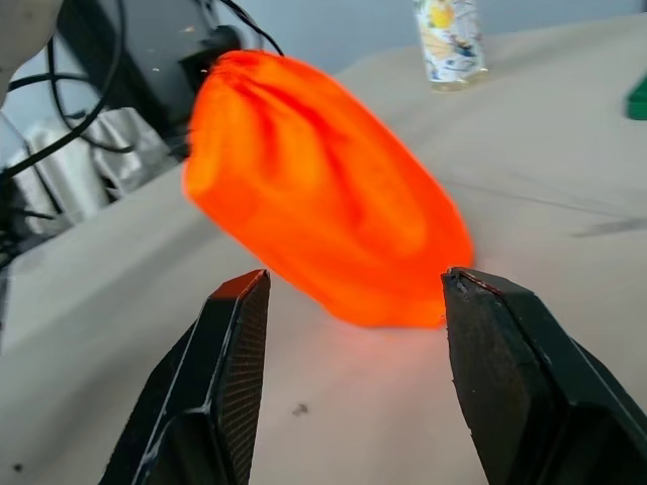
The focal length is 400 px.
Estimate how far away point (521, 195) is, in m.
0.281
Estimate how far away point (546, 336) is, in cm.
6.5
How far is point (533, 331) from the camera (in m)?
0.066
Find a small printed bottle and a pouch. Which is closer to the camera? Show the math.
Small printed bottle: at (449, 39), depth ≈ 44.3 cm
Pouch: at (324, 203), depth ≈ 17.3 cm
Comparison: 17.3 < 44.3
Answer: pouch
